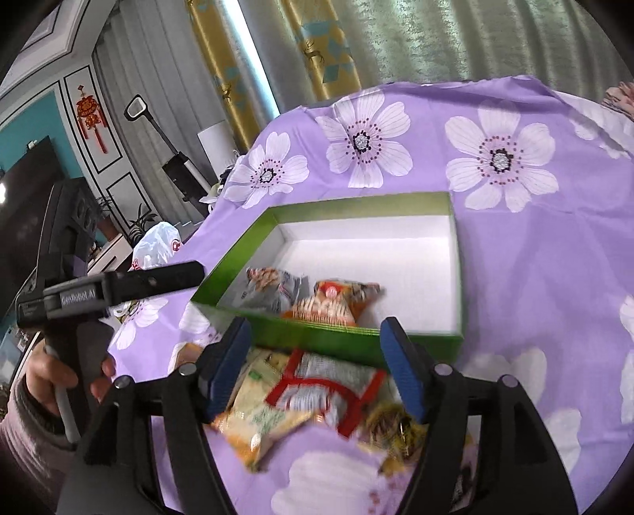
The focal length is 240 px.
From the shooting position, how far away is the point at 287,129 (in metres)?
0.583

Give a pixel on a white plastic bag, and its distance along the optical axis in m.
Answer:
(159, 246), 0.749 m

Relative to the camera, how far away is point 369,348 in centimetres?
16.8

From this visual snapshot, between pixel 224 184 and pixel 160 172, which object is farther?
pixel 160 172

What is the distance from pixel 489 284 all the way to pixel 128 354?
54.4cm

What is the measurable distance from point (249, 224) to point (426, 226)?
360 millimetres

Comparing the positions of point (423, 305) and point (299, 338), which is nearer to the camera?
point (299, 338)

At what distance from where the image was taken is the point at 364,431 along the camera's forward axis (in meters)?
0.141

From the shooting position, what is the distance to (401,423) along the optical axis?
114 millimetres

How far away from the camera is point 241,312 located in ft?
0.684

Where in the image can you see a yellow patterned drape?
(317, 48)

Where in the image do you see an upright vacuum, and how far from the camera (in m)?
(178, 166), 1.153 m

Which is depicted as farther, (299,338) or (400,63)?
(400,63)

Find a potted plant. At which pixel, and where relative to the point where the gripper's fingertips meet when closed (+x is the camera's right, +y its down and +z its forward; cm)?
(139, 222), offset (-174.8, -39.0, 175.5)

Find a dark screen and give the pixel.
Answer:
(24, 206)

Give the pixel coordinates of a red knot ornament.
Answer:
[92, 115]

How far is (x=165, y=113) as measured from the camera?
3.965 feet

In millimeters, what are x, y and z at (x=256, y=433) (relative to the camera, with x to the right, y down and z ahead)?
(-49, 139, 152)

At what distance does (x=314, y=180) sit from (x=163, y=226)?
584 millimetres

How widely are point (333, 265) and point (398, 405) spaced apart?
21.8cm

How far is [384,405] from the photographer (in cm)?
14.4

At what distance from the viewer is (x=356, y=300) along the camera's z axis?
223 millimetres

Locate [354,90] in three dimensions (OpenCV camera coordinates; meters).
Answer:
(0.143, -0.676, 0.802)
